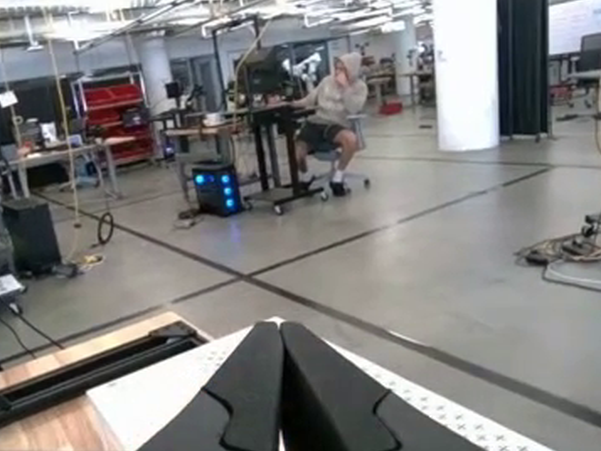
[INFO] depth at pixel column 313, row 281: 328 centimeters
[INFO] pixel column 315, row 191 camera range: 520 centimeters
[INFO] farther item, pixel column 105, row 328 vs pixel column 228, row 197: Pixel column 228, row 197
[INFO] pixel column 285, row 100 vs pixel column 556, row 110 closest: Pixel column 285, row 100
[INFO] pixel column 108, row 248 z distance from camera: 444 centimeters
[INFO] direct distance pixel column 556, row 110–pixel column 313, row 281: 478 centimeters
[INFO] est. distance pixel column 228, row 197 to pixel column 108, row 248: 115 centimeters
